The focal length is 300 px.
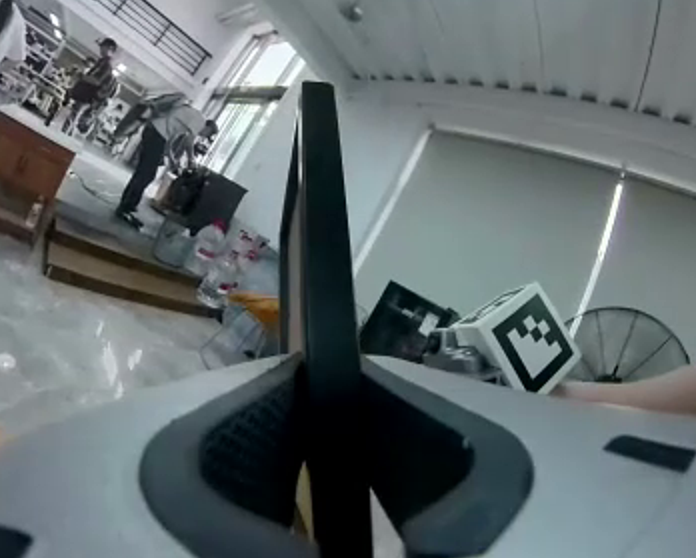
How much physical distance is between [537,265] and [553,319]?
7.422 feet

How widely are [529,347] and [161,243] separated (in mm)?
2804

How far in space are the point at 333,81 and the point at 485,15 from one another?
6.133 ft

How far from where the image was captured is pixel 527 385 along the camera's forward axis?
17.7cm

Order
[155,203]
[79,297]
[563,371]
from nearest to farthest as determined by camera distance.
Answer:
[563,371], [79,297], [155,203]

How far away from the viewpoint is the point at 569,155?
6.424 ft

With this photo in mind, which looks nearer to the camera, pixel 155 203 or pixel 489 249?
pixel 489 249

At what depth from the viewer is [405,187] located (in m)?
2.758

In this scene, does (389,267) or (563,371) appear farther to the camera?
(389,267)

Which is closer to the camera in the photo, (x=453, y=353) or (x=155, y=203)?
(x=453, y=353)

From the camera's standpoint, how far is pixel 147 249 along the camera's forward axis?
7.597 ft

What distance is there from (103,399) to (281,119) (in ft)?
12.668

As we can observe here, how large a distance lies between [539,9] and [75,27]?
872.0 cm

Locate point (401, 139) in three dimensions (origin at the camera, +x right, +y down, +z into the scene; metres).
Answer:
(0.531, -1.323, 2.659)

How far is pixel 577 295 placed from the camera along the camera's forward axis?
1900mm

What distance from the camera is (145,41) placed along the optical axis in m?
4.798

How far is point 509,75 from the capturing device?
189.8cm

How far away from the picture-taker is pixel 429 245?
8.322 feet

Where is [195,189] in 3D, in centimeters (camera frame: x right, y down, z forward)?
(-166.4, -92.6, 291.5)

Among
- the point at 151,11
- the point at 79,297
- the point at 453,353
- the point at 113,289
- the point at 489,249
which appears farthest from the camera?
the point at 151,11

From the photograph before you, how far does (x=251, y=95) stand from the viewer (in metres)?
4.767

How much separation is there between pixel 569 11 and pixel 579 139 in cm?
99.9

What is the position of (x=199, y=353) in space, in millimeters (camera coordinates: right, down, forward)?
(-991, 535, 1941)
